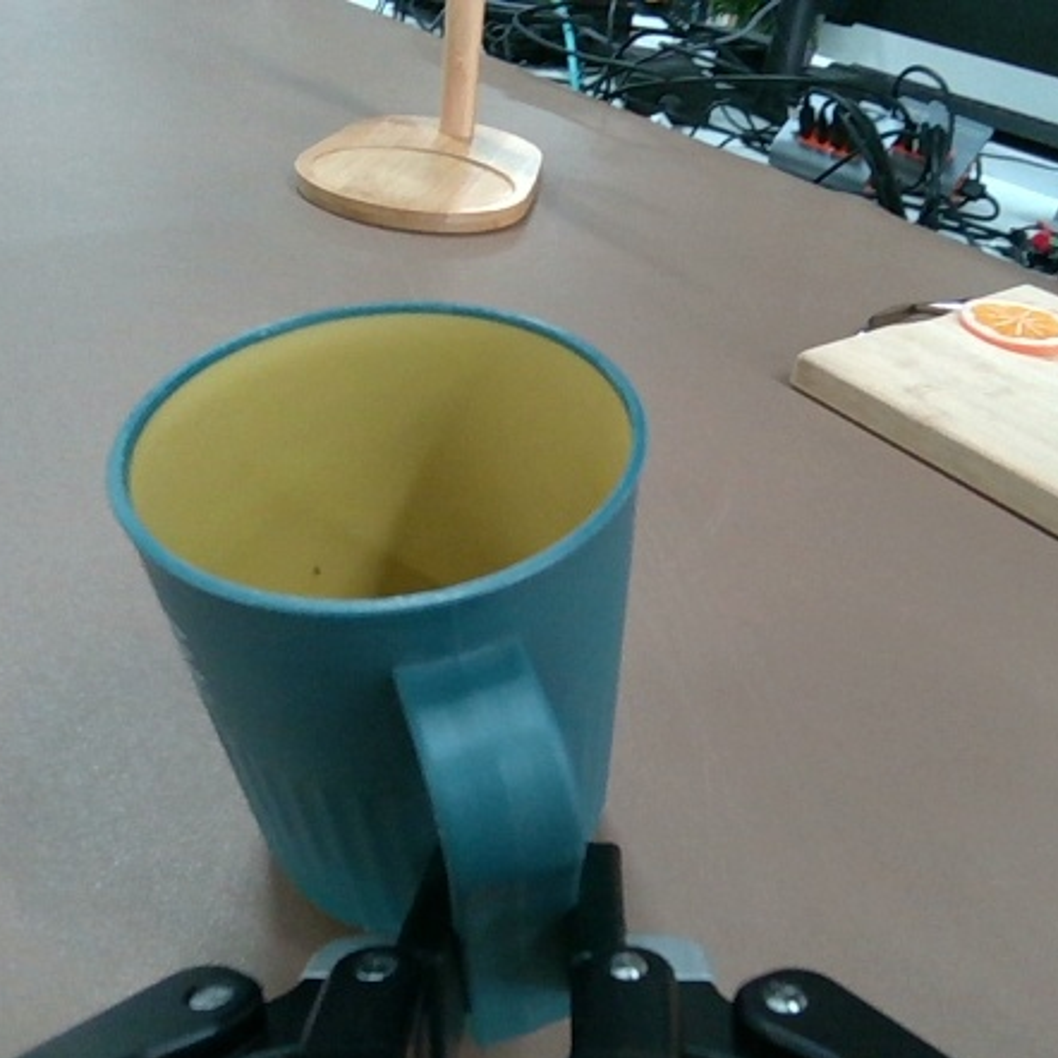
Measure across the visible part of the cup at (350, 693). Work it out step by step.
True size: about 10.7 cm
Edge pixels: (325, 914), (395, 305)
Size in pixels = sqrt((395 - 325)^2 + (914 - 305)^2) = 613 px
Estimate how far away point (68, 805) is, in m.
0.200
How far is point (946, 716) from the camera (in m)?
0.270
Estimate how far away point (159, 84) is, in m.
0.662
